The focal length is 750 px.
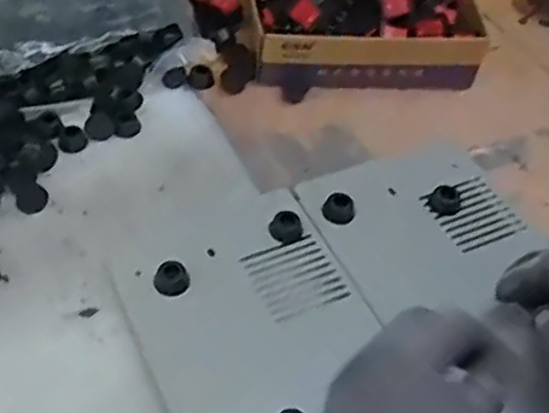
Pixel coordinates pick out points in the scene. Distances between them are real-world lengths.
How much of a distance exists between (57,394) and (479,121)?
0.431m

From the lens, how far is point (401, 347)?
41.2 cm

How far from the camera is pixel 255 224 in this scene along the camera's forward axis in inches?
22.57

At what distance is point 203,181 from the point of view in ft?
1.954

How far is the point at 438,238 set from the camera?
584 millimetres

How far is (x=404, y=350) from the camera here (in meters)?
0.411

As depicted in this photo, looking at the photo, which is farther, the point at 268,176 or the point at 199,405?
the point at 268,176

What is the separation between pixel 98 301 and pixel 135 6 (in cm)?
28.5

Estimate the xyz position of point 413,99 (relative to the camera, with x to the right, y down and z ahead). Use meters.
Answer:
(0.127, -0.099, 0.693)

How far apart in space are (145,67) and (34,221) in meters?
0.176

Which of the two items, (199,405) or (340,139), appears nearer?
(199,405)

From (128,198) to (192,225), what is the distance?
0.060 m

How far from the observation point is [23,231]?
0.559 metres

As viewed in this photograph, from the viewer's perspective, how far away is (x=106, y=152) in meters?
0.617

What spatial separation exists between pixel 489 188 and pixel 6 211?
38.4 cm

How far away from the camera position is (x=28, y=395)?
485mm

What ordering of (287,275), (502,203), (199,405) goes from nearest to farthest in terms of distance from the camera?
(199,405) → (287,275) → (502,203)

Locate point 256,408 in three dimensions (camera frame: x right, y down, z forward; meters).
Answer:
(-0.012, 0.126, 0.480)

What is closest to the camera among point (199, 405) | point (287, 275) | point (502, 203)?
point (199, 405)

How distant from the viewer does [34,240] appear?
55.4 centimetres

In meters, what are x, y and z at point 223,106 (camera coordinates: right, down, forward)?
(-0.045, -0.087, 0.649)

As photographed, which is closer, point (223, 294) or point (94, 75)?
point (223, 294)

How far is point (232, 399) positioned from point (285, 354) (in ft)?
0.149
